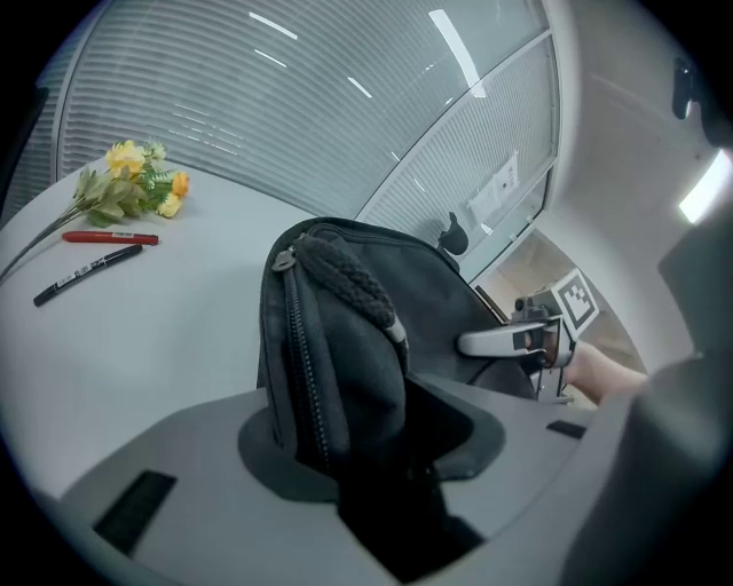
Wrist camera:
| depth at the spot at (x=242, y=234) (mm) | 262 |
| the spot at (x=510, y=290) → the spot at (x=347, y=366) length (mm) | 4742 |
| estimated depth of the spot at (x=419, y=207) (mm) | 749 |
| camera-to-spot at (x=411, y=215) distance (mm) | 767 |
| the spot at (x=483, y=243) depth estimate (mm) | 1331 |
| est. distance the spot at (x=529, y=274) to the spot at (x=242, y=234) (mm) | 4836 |
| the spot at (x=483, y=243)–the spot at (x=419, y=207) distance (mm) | 971 |
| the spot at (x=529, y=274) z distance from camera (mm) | 3093 |
